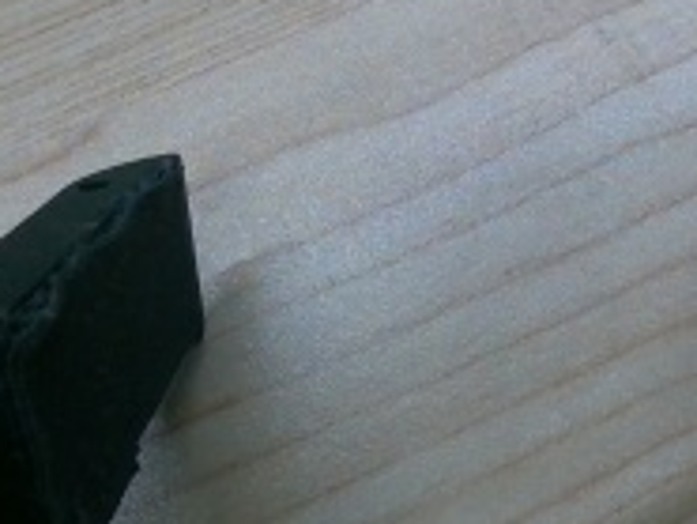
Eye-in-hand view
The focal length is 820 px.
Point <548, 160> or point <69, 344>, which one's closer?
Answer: Point <69, 344>
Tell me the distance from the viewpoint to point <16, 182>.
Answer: 11.7 centimetres
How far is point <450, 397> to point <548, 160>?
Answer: 3.5 centimetres
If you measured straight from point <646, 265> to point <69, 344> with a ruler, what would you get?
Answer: 6.8 centimetres
